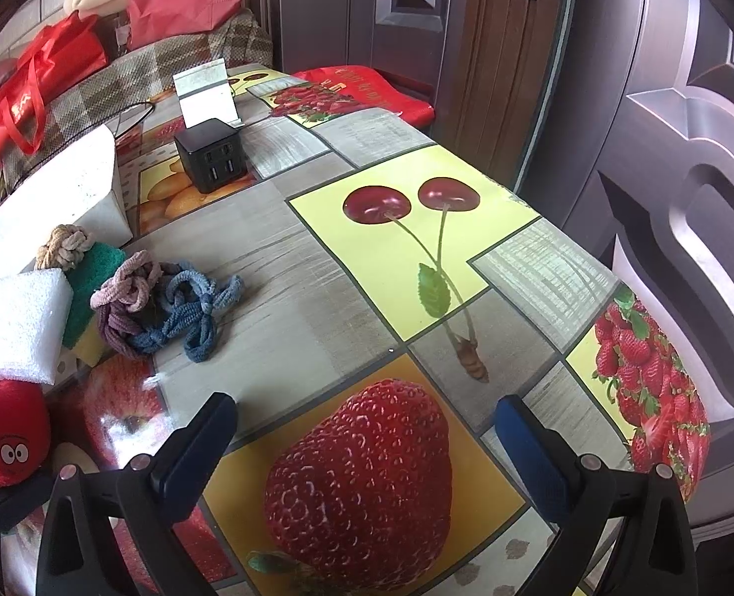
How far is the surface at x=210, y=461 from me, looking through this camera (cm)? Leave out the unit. 8.0
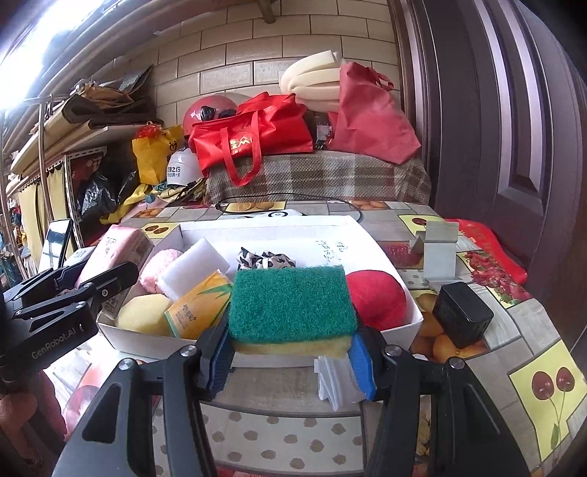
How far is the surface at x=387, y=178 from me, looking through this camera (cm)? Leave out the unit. 59.6
